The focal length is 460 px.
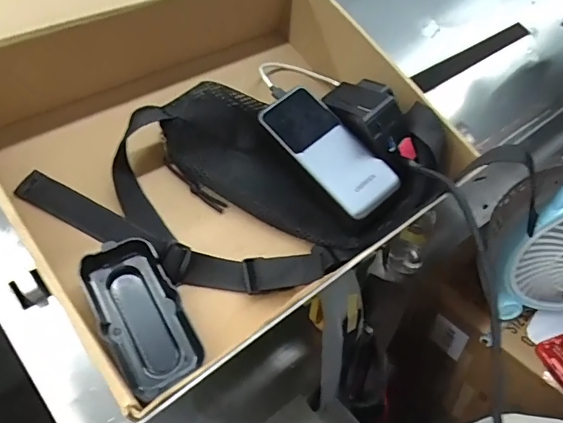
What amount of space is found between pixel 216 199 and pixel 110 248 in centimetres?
9.8

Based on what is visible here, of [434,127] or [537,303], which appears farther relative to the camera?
[537,303]

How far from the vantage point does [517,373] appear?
26.26 inches

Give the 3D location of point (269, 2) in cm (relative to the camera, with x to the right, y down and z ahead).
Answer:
(-1.2, -21.2, 46.4)

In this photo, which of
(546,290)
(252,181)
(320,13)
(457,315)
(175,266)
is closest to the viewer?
(175,266)

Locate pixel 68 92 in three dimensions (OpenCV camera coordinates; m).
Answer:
(-0.208, -0.116, 0.464)

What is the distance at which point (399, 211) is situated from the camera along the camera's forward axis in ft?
1.240

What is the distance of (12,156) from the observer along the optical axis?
38.2 centimetres

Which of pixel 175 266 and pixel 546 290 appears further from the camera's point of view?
pixel 546 290

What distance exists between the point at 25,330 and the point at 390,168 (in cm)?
29.2

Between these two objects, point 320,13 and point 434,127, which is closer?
point 434,127

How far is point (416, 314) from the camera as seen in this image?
78.3 cm

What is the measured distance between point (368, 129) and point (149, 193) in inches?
7.44

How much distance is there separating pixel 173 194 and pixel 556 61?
1.862 ft

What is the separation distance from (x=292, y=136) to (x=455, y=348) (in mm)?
550

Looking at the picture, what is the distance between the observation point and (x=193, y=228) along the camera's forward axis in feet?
1.266

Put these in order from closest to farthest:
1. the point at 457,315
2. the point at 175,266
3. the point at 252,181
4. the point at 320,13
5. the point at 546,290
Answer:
the point at 175,266, the point at 252,181, the point at 320,13, the point at 546,290, the point at 457,315

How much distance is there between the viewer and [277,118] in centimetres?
38.5

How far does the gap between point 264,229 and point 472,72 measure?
15.28 inches

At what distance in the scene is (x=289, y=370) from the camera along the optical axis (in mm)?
769

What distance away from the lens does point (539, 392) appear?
644mm

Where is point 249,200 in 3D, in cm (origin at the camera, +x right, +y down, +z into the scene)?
(-2.7, -0.9, 39.2)

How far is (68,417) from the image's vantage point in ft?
1.028
